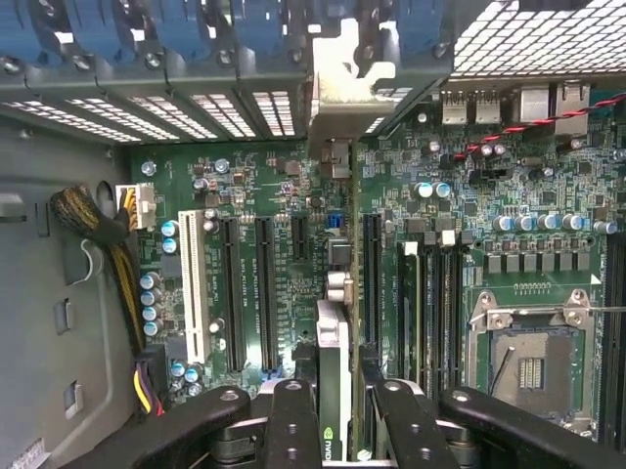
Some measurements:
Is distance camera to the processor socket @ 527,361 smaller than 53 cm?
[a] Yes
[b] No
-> [a]
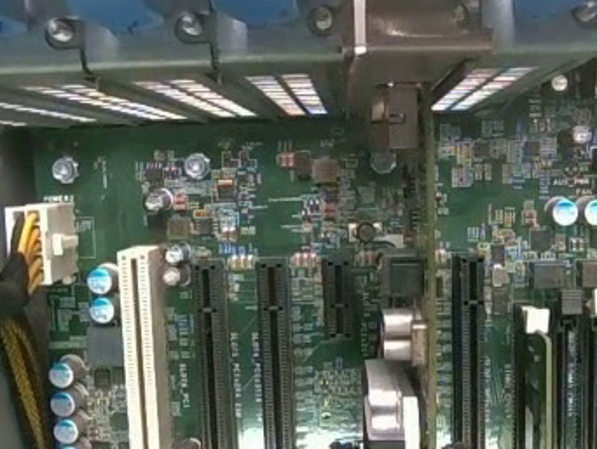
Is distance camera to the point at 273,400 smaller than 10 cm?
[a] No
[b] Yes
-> [a]
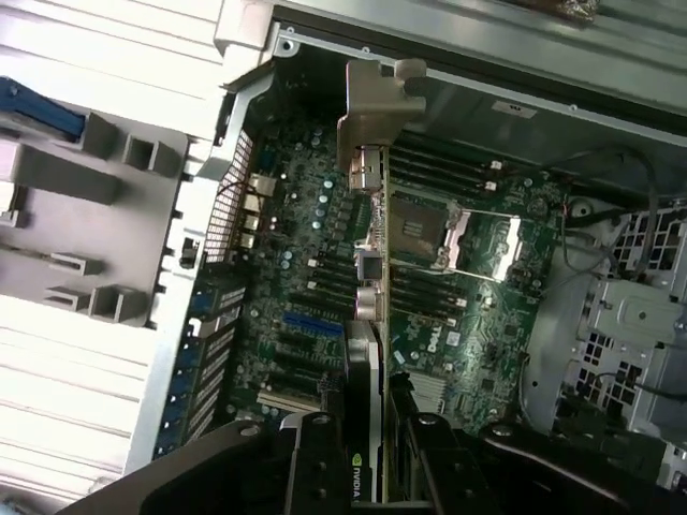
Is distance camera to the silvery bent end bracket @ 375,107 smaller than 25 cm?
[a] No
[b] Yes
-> [b]
